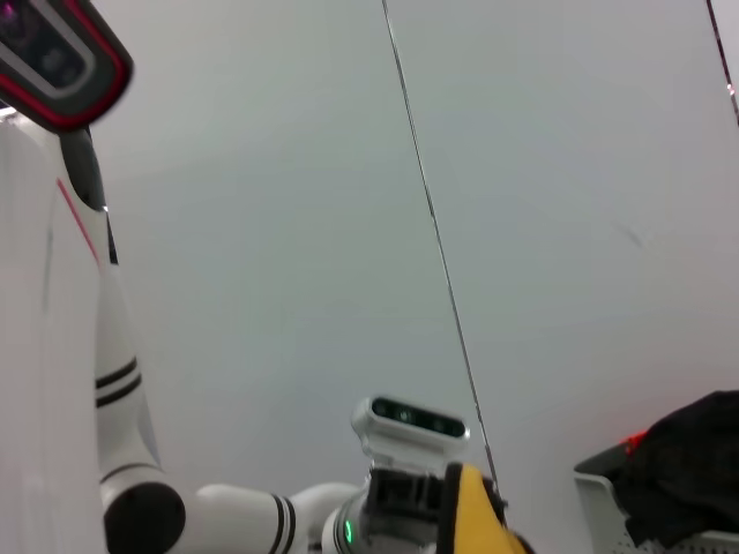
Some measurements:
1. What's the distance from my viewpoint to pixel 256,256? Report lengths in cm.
Depth: 87.4 centimeters.
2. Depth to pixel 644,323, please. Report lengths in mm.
The depth is 893 millimeters.
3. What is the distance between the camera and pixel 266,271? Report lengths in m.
About 0.873 meters.
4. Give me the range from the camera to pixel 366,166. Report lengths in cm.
About 88.4 centimeters.
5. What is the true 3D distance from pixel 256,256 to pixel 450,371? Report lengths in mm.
They're about 282 millimeters apart.
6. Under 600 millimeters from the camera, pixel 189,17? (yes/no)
No.
